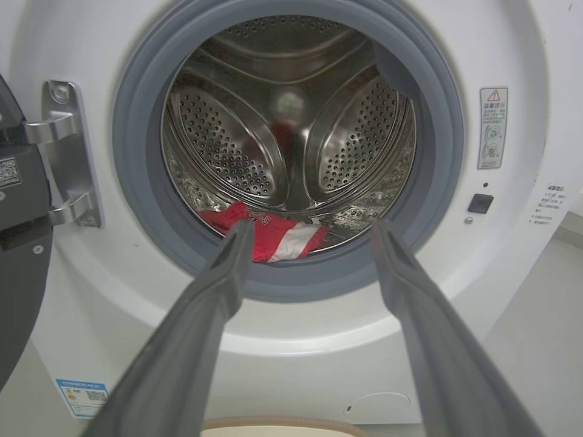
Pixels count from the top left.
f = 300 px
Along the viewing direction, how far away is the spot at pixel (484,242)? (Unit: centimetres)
33.8 cm

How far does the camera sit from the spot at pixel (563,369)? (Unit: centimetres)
68.4 cm

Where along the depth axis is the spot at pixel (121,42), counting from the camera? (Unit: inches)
9.6 in

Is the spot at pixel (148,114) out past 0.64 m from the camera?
No

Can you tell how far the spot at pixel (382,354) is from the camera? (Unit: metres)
0.419 m

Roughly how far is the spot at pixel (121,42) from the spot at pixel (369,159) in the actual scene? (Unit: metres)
0.561 m

